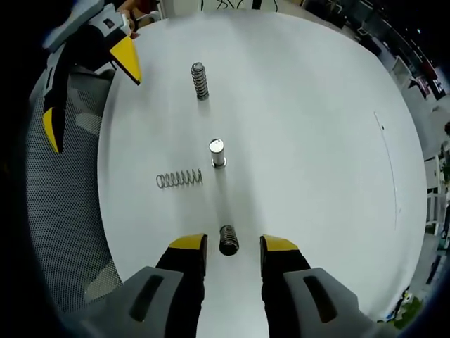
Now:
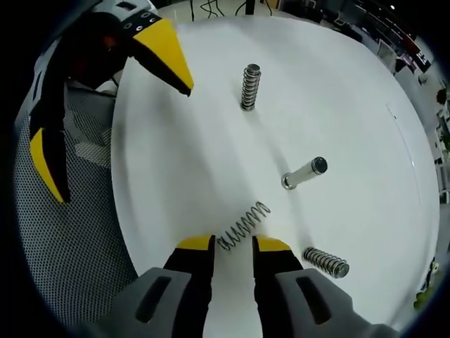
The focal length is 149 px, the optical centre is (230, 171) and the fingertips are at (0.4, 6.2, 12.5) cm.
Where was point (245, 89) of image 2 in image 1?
[195, 83]
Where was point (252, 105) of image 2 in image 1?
[204, 96]
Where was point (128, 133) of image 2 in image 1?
[116, 110]
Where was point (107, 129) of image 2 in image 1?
[101, 105]
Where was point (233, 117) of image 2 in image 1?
[190, 104]
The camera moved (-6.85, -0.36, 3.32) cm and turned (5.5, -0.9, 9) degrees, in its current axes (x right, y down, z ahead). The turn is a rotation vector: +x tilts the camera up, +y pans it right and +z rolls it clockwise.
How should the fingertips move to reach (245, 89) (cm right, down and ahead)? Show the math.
In image 1: (195, 83)
Lens distortion: too large to triangulate
Depth by eye ~ 13.2 cm
Right of the camera ~ 1.5 cm
Down from the camera ~ -8.1 cm
Offset = (right, down, depth) - fingertips = (1.5, -8.1, 13.2) - (0.4, 6.2, 12.5) = (1.1, -14.3, 0.7) cm
Between the fingers? no
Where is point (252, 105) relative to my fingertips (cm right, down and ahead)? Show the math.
In image 1: (204, 96)
Lens distortion: too large to triangulate
Depth by eye ~ 15.6 cm
Right of the camera ~ 2.4 cm
Down from the camera ~ -7.4 cm
Offset = (right, down, depth) - fingertips = (2.4, -7.4, 15.6) - (0.4, 6.2, 12.5) = (2.0, -13.6, 3.1) cm
Between the fingers? no
